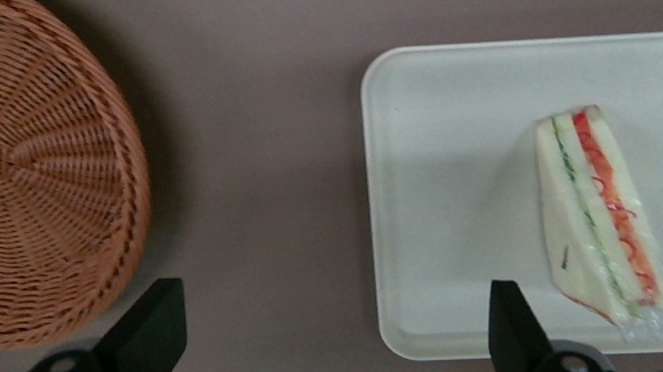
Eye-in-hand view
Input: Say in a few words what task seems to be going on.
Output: Possibly moving a sandwich between tray and basket.
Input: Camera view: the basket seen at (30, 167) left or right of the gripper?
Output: left
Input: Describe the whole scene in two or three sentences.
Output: A white rectangular tray with rounded corners sits on a plain grayish-brown surface, holding a wrapped triangular sandwich near its right side. Part of a round reddish-brown woven basket is visible on the left. Two black gripper fingers reach in from the bottom edge.
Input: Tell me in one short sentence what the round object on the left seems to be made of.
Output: It seems to be made of woven wicker or a wicker-like material.
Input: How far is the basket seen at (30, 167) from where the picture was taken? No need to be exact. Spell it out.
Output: forty centimetres
